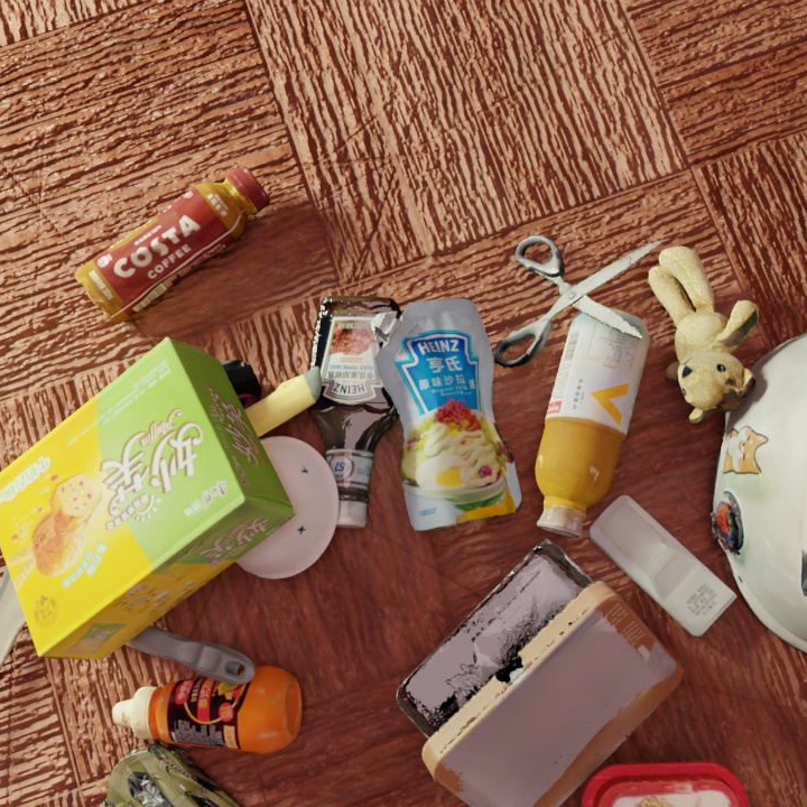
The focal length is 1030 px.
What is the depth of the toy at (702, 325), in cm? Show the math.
Edges: (668, 247), (701, 421)
Physical size ~ 14.6 cm
Apparent size = sqrt((701 - 668)**2 + (421 - 247)**2) = 177 px
Depth = focal length * physical size / apparent size = 1030 * 14.6 / 177 = 85.0 cm
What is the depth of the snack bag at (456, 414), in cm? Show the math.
Edges: (421, 301), (468, 522)
Physical size ~ 18.8 cm
Apparent size = sqrt((468 - 421)**2 + (522 - 301)**2) = 226 px
Depth = focal length * physical size / apparent size = 1030 * 18.8 / 226 = 85.7 cm
